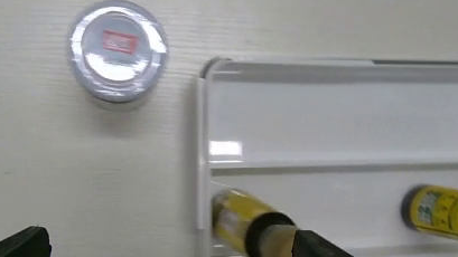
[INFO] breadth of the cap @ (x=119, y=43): 6 cm.
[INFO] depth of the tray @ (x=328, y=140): 39 cm.
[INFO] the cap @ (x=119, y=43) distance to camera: 27 cm.
